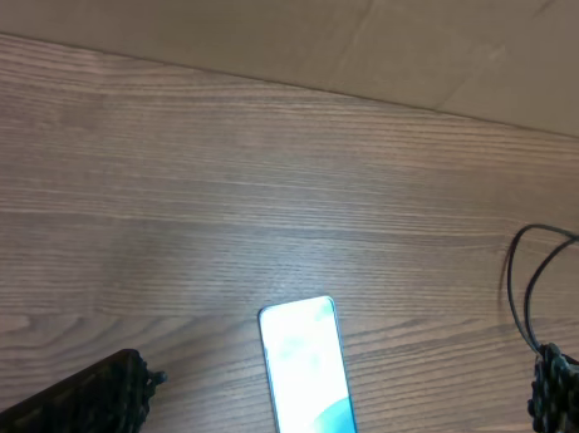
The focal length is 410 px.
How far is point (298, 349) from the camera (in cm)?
39.5
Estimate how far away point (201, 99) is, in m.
0.422
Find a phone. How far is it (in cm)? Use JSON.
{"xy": [314, 413], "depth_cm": 38.9}
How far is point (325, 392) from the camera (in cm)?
39.6
